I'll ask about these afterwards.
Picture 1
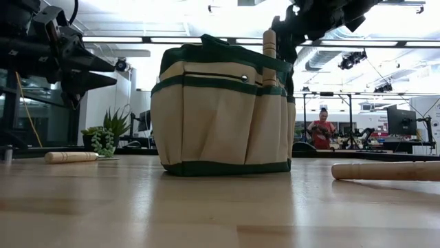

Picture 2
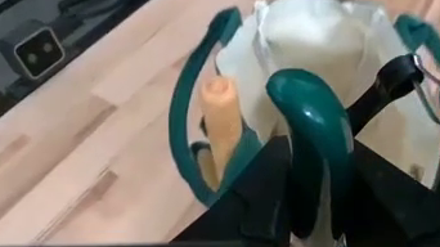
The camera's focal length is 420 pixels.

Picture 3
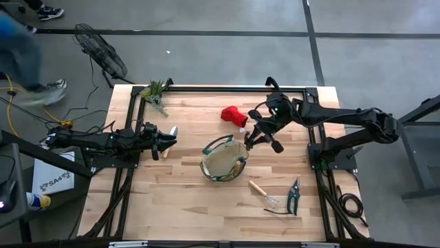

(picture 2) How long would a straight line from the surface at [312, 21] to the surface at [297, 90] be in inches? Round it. 9 inches
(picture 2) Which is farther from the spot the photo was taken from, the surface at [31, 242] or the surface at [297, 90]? the surface at [31, 242]
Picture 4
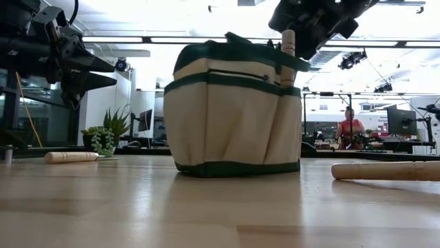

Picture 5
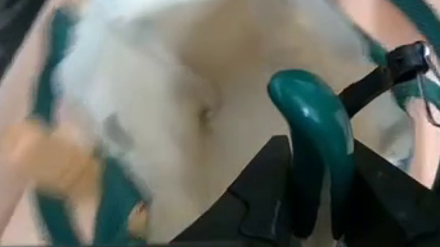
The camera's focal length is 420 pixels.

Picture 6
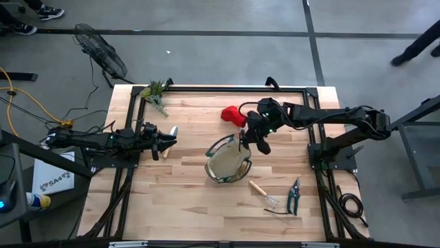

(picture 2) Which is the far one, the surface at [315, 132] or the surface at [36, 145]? the surface at [36, 145]
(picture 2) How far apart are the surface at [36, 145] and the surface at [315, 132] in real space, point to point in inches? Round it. 15 inches
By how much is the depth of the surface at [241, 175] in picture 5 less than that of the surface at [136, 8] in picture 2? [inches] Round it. 18 inches
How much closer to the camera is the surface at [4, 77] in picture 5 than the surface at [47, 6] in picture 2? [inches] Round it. 63 inches
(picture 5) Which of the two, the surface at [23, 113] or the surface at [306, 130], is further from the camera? the surface at [23, 113]
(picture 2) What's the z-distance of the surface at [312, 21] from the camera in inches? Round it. 11 inches
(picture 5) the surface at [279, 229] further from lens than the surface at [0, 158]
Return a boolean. false
